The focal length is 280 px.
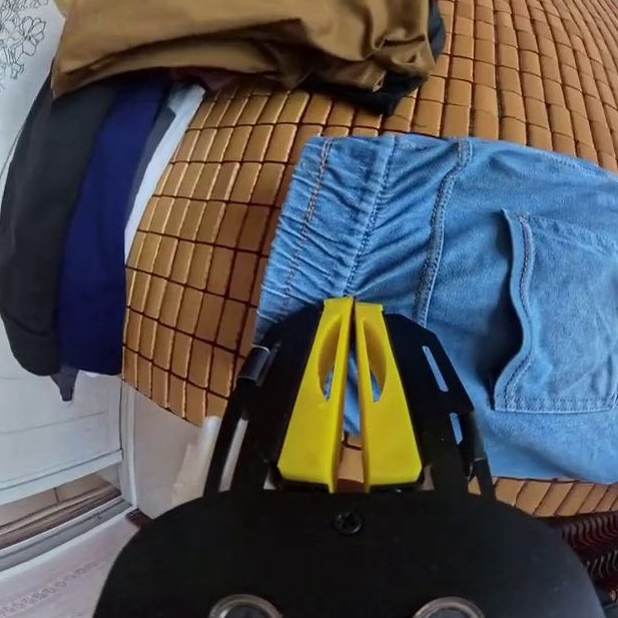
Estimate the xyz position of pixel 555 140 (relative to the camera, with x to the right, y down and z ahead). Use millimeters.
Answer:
(208, -149, 154)

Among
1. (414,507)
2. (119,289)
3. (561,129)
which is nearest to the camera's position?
(414,507)

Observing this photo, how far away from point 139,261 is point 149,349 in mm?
92

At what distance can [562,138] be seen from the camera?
0.151 meters

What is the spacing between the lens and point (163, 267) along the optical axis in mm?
266

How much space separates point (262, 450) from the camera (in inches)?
2.65

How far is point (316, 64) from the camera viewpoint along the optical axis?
0.648 ft

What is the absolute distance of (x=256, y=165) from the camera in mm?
237

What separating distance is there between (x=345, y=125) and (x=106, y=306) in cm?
28.8

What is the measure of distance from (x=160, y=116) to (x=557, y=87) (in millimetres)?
402

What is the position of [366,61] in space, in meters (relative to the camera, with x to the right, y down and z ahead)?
(0.040, -0.213, 0.182)

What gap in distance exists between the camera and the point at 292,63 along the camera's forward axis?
7.63 inches

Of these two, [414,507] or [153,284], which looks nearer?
[414,507]

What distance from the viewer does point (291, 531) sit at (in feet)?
0.152

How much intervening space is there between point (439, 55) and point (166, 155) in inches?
11.84

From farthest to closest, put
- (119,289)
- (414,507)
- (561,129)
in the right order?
(119,289) → (561,129) → (414,507)

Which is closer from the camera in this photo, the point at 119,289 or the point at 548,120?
the point at 548,120

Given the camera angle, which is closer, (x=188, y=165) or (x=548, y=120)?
(x=548, y=120)

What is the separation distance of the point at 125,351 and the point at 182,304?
10.5 centimetres

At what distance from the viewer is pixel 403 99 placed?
0.196 meters

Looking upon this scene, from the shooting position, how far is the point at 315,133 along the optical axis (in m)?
0.220

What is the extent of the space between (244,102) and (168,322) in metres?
0.237

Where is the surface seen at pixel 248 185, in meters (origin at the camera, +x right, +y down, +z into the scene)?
(-0.057, -0.109, 0.238)
